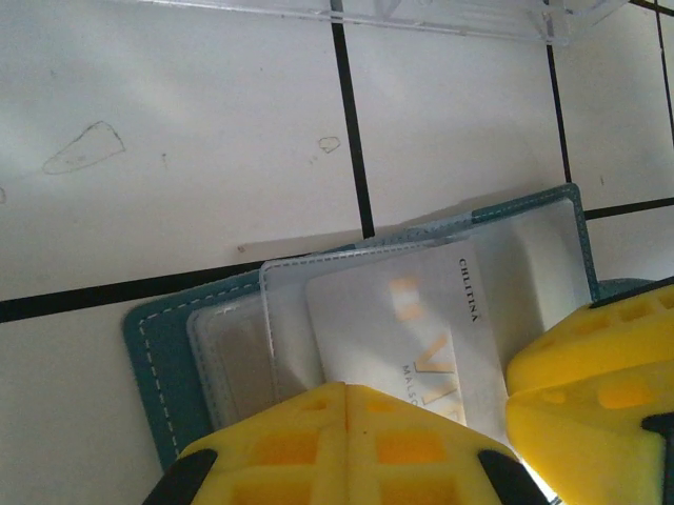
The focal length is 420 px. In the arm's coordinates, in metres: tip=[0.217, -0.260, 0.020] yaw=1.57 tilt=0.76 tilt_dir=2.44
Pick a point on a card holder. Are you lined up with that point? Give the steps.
Card holder: at (159, 337)
Going straight down, the gripper lands at: (314, 394)
Gap right in the image ≈ -0.037 m
Gap up in the image ≈ 0.017 m
Image right, in the arm's axes = (cos(yaw), sin(yaw)) = (cos(1.57), sin(1.57)) = (0.001, 1.000)
Image up, in the arm's axes = (-sin(yaw), cos(yaw)) = (-1.000, 0.001)
Move = gap right × image right + gap up × image up = -0.037 × (0.001, 1.000) + 0.017 × (-1.000, 0.001) = (-0.017, -0.037) m
Target = tip + move = (0.217, -0.260) + (-0.017, -0.037) = (0.200, -0.297) m
Distance to move = √((-0.017)² + (-0.037)²) = 0.041 m
Lined up (within 0.02 m)? 0.041 ≥ 0.02, so no
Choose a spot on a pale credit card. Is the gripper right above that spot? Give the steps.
Pale credit card: at (421, 317)
Going straight down, the gripper lands at: (314, 394)
Gap right in the image ≈ 0.027 m
Gap up in the image ≈ 0.019 m
Image right, in the arm's axes = (cos(yaw), sin(yaw)) = (cos(1.57), sin(1.57)) = (0.001, 1.000)
Image up, in the arm's axes = (-sin(yaw), cos(yaw)) = (-1.000, 0.001)
Move = gap right × image right + gap up × image up = 0.027 × (0.001, 1.000) + 0.019 × (-1.000, 0.001) = (-0.019, 0.027) m
Target = tip + move = (0.217, -0.260) + (-0.019, 0.027) = (0.198, -0.233) m
Distance to move = √((-0.019)² + 0.027²) = 0.033 m
Lined up (within 0.02 m)? 0.033 ≥ 0.02, so no
